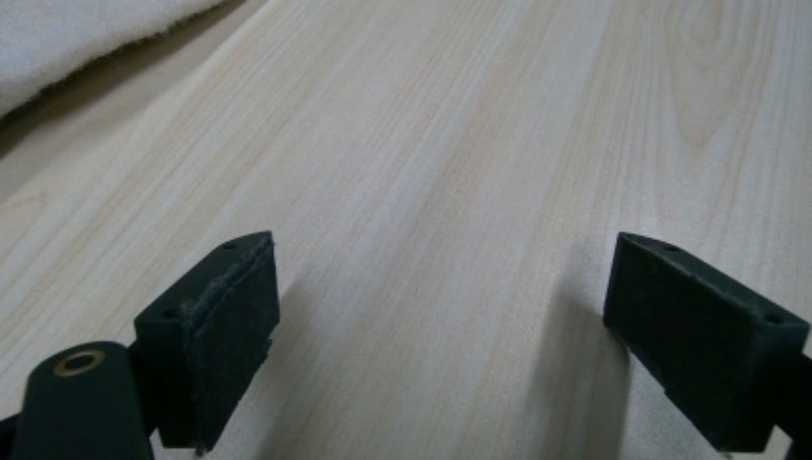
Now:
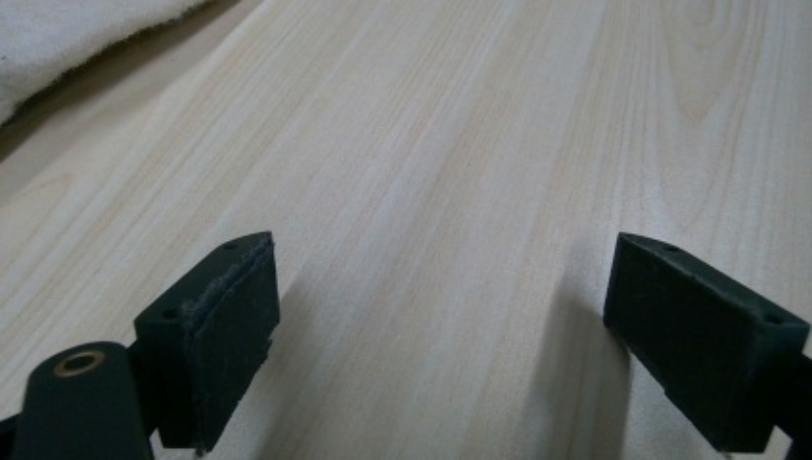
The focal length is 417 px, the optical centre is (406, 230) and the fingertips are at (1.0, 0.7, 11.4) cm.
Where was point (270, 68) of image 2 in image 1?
[259, 83]
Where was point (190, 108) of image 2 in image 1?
[174, 125]
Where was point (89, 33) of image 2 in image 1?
[69, 48]
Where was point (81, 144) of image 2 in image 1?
[60, 162]
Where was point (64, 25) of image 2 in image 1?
[44, 40]
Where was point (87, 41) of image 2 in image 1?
[67, 56]
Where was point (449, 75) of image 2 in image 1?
[442, 94]
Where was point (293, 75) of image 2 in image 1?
[282, 91]
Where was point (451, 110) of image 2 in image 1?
[443, 130]
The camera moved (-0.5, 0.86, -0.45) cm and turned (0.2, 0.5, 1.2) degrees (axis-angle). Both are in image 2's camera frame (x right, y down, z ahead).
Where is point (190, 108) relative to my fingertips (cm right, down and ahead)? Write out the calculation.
Same point in image 1: (174, 125)
Lens distortion: small
With the camera's turn undone = (174, 125) rotated by (-0.2, -0.5, -1.2) degrees = (167, 131)
Parallax in x = 167 - 190 = -23 px
Pixels from centre = 167 - 406 = -239 px
Depth = (focal length * move right - pixels from centre * move ahead) / parallax = (417 * (-0.5) - (-239) * (-0.45)) / (-23) = (-208.5 - 107.55) / (-23) = -316.05 / (-23) = 13.7 cm
Right of the camera = (x - centre x) * depth / focal length = (190 - 406) * 13.7 / 417 = -7.1 cm
Down from the camera = (y - centre y) * depth / focal length = (108 - 230) * 13.7 / 417 = -4.0 cm
Offset = (right, down, depth) - fingertips = (-7.1, -4.0, 13.7) - (1.0, 0.7, 11.4) = (-8.1, -4.7, 2.3) cm
If I closed now, would that point be between the fingertips? no
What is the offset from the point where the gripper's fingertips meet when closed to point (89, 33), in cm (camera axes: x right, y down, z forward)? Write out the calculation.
Same point in image 1: (69, 48)
Lens distortion: small
With the camera's turn undone = (69, 48) rotated by (-0.2, -0.5, -1.2) degrees = (60, 56)
Parallax in x = 60 - 89 = -29 px
Pixels from centre = 60 - 406 = -346 px
Depth = (focal length * move right - pixels from centre * move ahead) / parallax = (417 * (-0.5) - (-346) * (-0.45)) / (-29) = (-208.5 - 155.7) / (-29) = -364.2 / (-29) = 12.6 cm
Right of the camera = (x - centre x) * depth / focal length = (89 - 406) * 12.6 / 417 = -9.6 cm
Down from the camera = (y - centre y) * depth / focal length = (33 - 230) * 12.6 / 417 = -6.0 cm
Offset = (right, down, depth) - fingertips = (-9.6, -6.0, 12.6) - (1.0, 0.7, 11.4) = (-10.6, -6.7, 1.2) cm
If I closed now, would that point be between the fingertips? no
